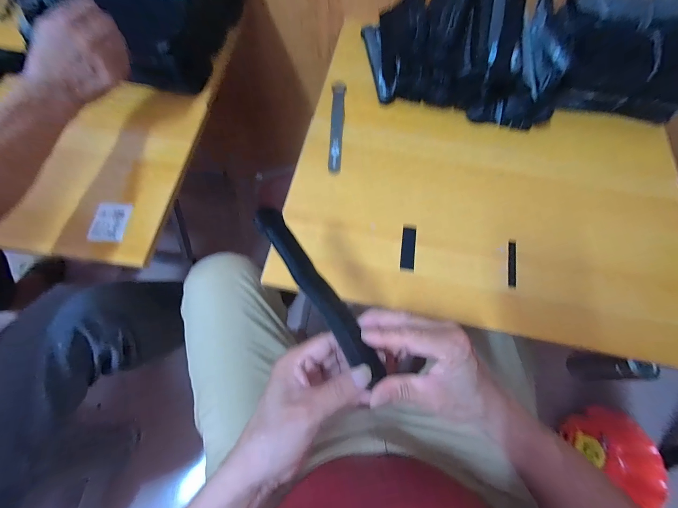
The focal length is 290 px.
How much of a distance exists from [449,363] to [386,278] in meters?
0.162

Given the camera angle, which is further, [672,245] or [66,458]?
[66,458]

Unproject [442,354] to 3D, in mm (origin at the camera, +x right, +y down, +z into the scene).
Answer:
(89, 86, 250)

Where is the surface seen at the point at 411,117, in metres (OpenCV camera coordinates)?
(0.124, -0.235, 0.503)

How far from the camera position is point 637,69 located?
469mm

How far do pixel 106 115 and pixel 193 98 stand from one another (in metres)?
0.184

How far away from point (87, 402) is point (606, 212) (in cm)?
106.8

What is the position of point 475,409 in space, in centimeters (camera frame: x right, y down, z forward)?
(11.6, 13.2, 25.0)

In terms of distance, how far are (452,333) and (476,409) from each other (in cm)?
6.8

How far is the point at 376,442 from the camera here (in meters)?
0.358

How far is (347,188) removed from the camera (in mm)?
456

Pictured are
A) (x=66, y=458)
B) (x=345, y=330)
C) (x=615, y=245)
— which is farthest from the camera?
(x=66, y=458)

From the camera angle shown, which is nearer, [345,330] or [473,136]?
[345,330]

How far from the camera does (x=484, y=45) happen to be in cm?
46.0

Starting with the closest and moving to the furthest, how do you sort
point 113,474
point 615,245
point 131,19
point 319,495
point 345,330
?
1. point 345,330
2. point 319,495
3. point 131,19
4. point 615,245
5. point 113,474

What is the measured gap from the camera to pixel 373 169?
46.7cm

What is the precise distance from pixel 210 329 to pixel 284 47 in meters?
0.671

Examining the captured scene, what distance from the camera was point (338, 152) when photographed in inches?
18.68

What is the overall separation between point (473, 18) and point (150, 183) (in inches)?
22.66

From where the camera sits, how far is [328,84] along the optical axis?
1.750 ft

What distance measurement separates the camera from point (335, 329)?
270 millimetres

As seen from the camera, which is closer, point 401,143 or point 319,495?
point 319,495

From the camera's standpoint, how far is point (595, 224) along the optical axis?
1.625 feet
